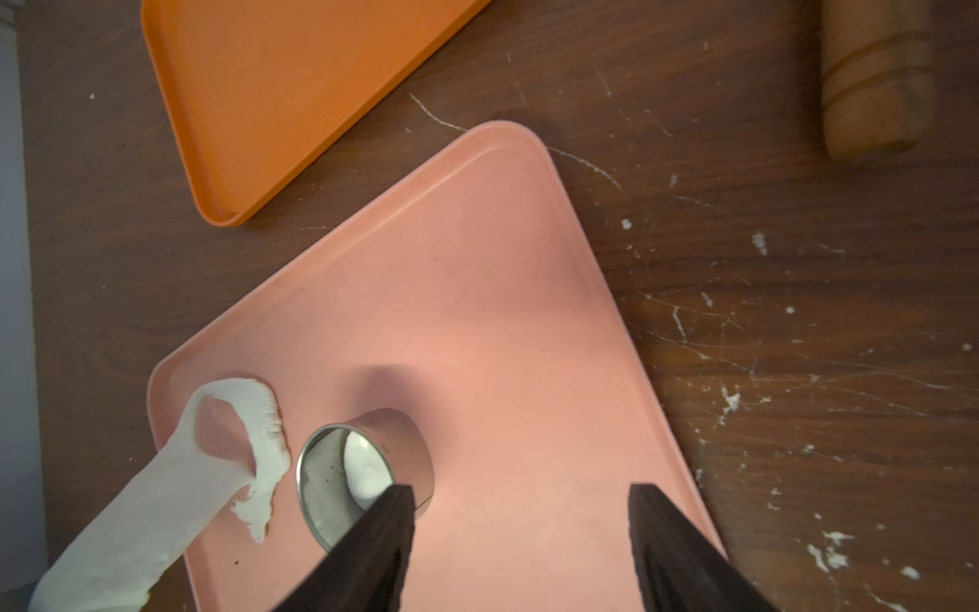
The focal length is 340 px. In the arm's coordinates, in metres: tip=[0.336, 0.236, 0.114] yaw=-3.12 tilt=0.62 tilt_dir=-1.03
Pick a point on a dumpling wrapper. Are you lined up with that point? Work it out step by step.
Dumpling wrapper: pixel (365, 467)
Spot straight below the gripper: (557, 420)
Offset right in the picture ≈ -0.118 m
Offset up in the picture ≈ -0.034 m
Picture right, in the arm's axes = (cos(yaw), sin(yaw)) = (cos(-3.12), sin(-3.12)) = (-1.000, -0.022)
Picture up, in the arm's axes = (-sin(yaw), cos(yaw)) = (0.022, -1.000)
Move = offset right × picture right + offset up × picture up = -0.118 × (-1.000, -0.022) + (-0.034) × (0.022, -1.000) = (0.117, 0.037) m
New position = tip + move = (0.336, 0.236) + (0.117, 0.037) = (0.453, 0.273) m
Length of the move = √(0.117² + 0.037²) = 0.123 m
Lined up (within 0.02 m)? 0.123 ≥ 0.02, so no
